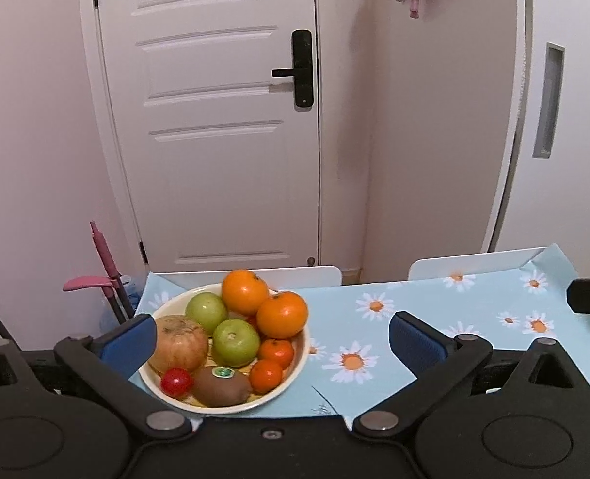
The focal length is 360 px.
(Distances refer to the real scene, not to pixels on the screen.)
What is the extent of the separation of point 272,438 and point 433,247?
2.772ft

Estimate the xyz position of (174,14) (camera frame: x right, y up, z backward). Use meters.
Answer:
(-0.393, 0.758, -0.996)

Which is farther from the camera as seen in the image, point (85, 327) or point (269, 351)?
point (85, 327)

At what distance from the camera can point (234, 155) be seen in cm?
128.8

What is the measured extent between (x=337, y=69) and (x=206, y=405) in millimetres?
1134

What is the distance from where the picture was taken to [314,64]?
1.130m

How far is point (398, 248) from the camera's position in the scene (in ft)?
3.613

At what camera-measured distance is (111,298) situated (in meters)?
0.622

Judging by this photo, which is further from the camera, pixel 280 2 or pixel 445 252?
pixel 280 2

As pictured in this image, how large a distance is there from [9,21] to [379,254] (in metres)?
1.403

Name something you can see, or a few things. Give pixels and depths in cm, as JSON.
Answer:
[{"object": "top orange", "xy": [246, 290], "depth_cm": 41.7}]

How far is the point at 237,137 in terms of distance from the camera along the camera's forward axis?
125.1cm

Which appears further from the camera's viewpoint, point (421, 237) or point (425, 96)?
point (421, 237)

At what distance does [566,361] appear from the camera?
7.5 centimetres

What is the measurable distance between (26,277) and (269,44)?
1028 mm

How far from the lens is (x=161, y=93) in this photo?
1.139 metres

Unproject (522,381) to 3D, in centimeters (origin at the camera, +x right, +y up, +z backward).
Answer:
(5.4, -3.3, -6.8)

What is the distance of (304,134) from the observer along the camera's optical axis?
1.265 meters
